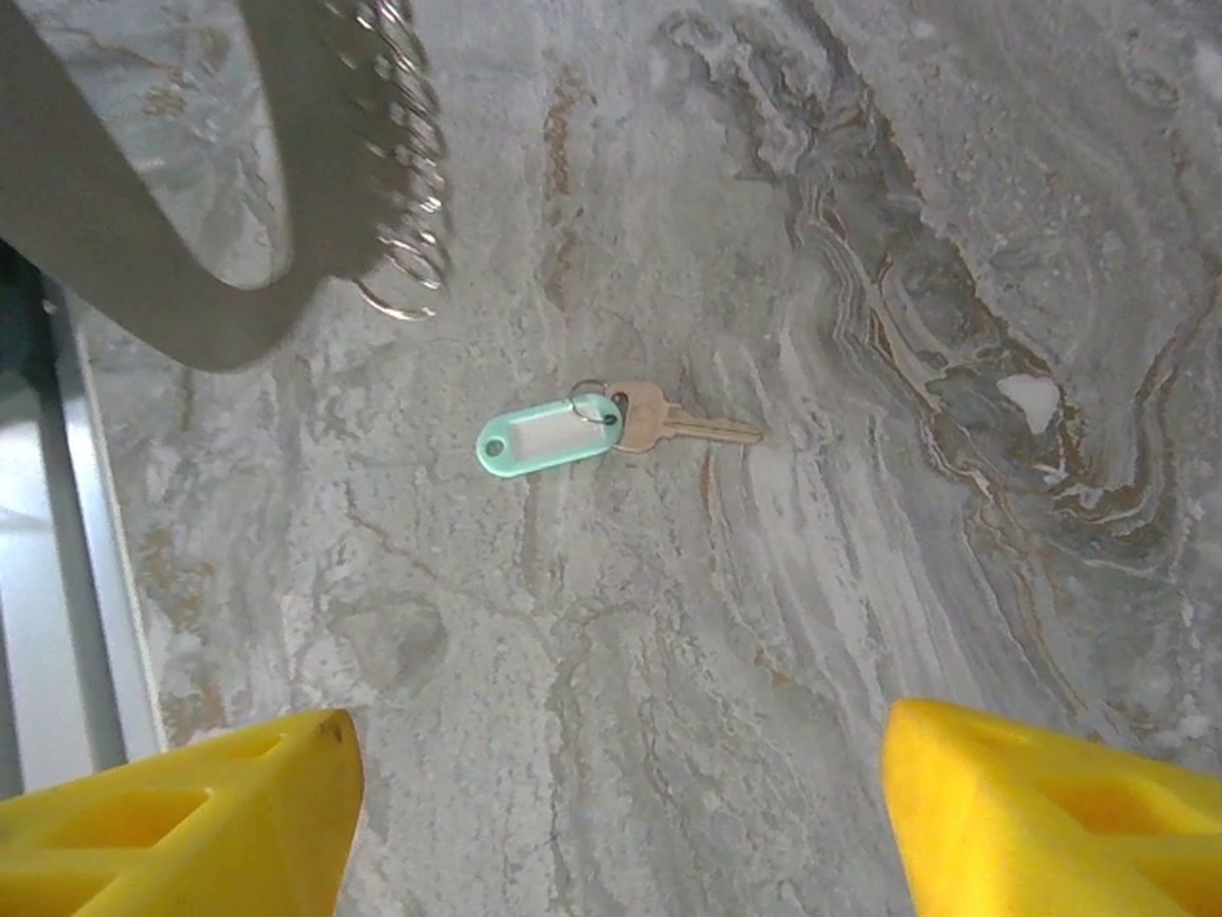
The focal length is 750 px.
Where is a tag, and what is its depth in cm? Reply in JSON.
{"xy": [541, 438], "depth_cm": 24.7}
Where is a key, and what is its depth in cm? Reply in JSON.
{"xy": [652, 419], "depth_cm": 25.0}
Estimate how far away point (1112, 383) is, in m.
0.246
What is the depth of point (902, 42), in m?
0.314
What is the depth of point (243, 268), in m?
0.285
